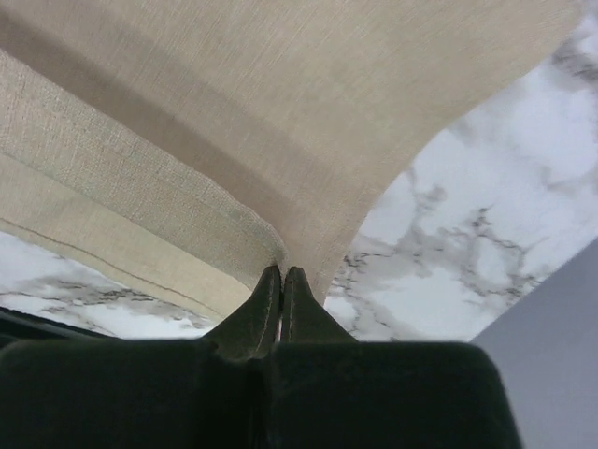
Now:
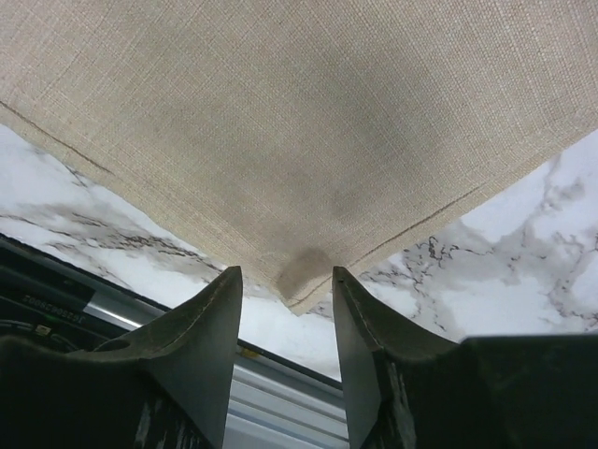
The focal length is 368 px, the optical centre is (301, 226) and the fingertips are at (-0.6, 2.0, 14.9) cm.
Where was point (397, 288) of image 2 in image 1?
[332, 297]
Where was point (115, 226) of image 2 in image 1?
[93, 286]
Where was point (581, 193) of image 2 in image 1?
[444, 194]
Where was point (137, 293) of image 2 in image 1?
[122, 338]
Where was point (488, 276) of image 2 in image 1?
[403, 273]
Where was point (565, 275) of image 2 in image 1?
[466, 260]
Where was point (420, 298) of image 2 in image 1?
[354, 302]
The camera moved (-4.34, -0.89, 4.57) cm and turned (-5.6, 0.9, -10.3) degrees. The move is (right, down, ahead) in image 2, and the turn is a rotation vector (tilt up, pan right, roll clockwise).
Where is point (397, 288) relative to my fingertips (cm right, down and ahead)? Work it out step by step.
Match in image 1: (332, 297)
Lens distortion: small
Without the rotation = (332, 297) rotated by (5.6, -0.9, 10.3) degrees = (316, 264)
Disparity in x = 316 − 397 = -81 px
Pixels from centre = 316 − 301 = 15 px
Depth = (focal length × move right − pixels from centre × move ahead) ÷ disparity = (368 × (-4.34) − 15 × 4.57) ÷ (-81) = (-1597.12 − 68.55) ÷ (-81) = -1665.67 ÷ (-81) = 20.6 cm
Right of the camera = (x − centre x) × depth ÷ focal length = (397 − 301) × 20.6 ÷ 368 = 5.4 cm
Down from the camera = (y − centre y) × depth ÷ focal length = (288 − 226) × 20.6 ÷ 368 = 3.5 cm
From the fingertips = (right, down, depth) − fingertips = (5.4, 3.5, 20.6) − (-0.6, 2.0, 14.9) = (6.0, 1.5, 5.7) cm
Between the fingers? no
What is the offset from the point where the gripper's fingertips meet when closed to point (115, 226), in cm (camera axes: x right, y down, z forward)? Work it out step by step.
Match in image 1: (93, 286)
Lens distortion: small
Without the rotation = (93, 286) rotated by (5.6, -0.9, 10.3) degrees = (82, 211)
Disparity in x = 82 − 115 = -33 px
Pixels from centre = 82 − 301 = -219 px
Depth = (focal length × move right − pixels from centre × move ahead) ÷ disparity = (368 × (-4.34) − (-219) × 4.57) ÷ (-33) = (-1597.12 − (-1000.83)) ÷ (-33) = -596.29 ÷ (-33) = 18.1 cm
Right of the camera = (x − centre x) × depth ÷ focal length = (115 − 301) × 18.1 ÷ 368 = -9.1 cm
Down from the camera = (y − centre y) × depth ÷ focal length = (226 − 226) × 18.1 ÷ 368 = 0.0 cm
From the fingertips = (right, down, depth) − fingertips = (-9.1, 0.0, 18.1) − (-0.6, 2.0, 14.9) = (-8.5, -2.0, 3.2) cm
Between the fingers? no
